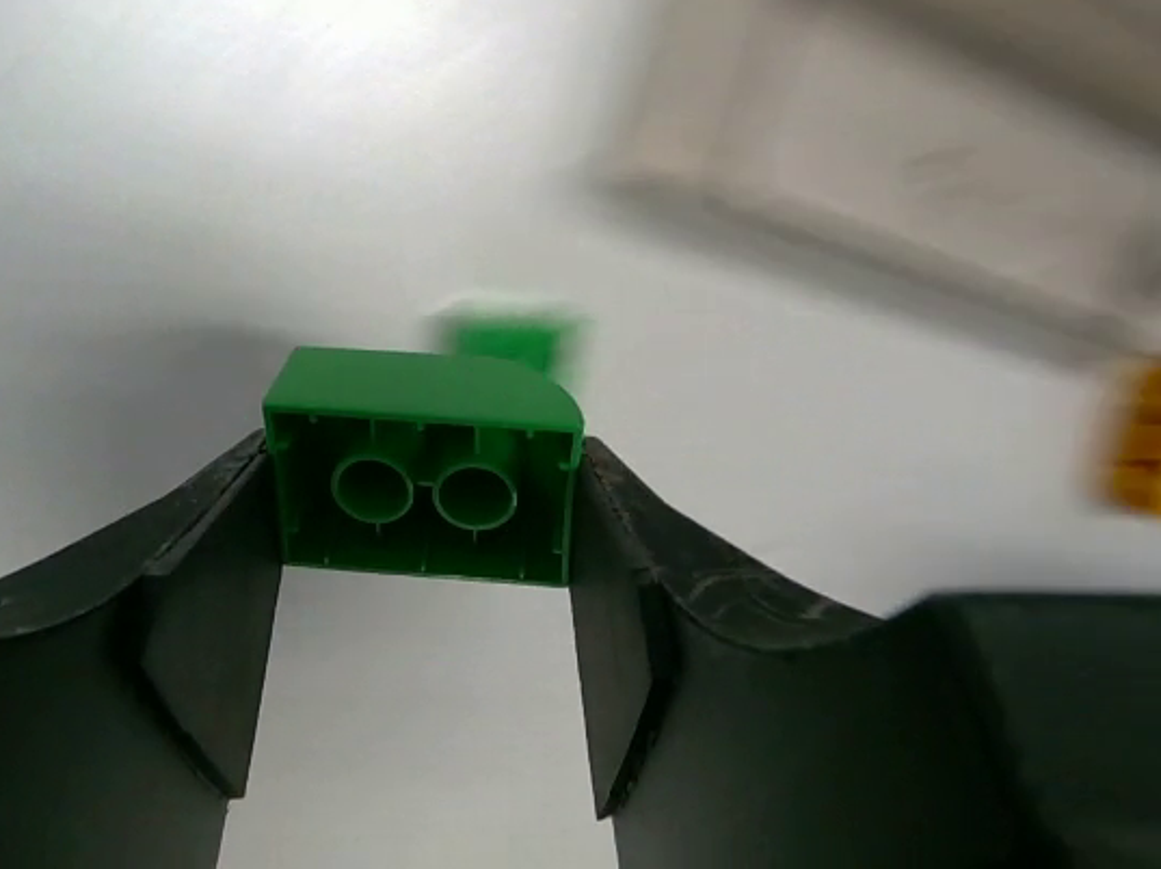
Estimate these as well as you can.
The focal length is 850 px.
Grasp planning: width of the small green studded plastic brick @ x=422, y=463?
(A) 4.6cm (B) 9.3cm (C) 2.3cm
Answer:
A
